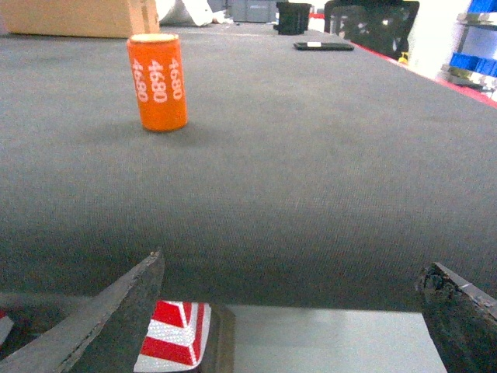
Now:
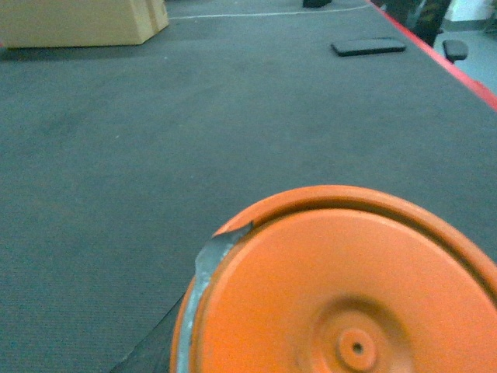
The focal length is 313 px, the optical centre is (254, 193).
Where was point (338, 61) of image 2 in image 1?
[296, 52]
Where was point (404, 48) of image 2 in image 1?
[352, 49]
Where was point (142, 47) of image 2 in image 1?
hidden
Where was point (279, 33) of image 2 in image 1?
[253, 41]
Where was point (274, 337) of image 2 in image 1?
out of view
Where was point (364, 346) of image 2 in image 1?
out of view
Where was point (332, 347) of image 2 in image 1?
out of view
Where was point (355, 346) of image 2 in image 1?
out of view
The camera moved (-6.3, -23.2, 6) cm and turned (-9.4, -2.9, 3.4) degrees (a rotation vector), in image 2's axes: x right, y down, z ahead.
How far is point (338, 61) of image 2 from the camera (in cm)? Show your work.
In image 1: (296, 52)
Lens distortion: small
Corrected for the turn = (296, 52) rotated by (9.4, 2.9, -3.4) degrees = (306, -20)
Parallax in y = -20 − 61 = -81 px
Pixels from centre = -20 − 193 = -213 px
Depth = (focal length × move down − pixels from centre × move ahead) / parallax = (313 × (-23.2) − (-213) × 6) / (-81) = (-7261.6 − (-1278)) / (-81) = -5983.6 / (-81) = 73.9 cm
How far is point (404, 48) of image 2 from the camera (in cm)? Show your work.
In image 1: (352, 49)
Lens distortion: small
Corrected for the turn = (352, 49) rotated by (9.4, 2.9, -3.4) degrees = (369, -29)
Parallax in y = -29 − 48 = -77 px
Pixels from centre = -29 − 193 = -222 px
Depth = (focal length × move down − pixels from centre × move ahead) / parallax = (313 × (-23.2) − (-222) × 6) / (-77) = (-7261.6 − (-1332)) / (-77) = -5929.6 / (-77) = 77.0 cm
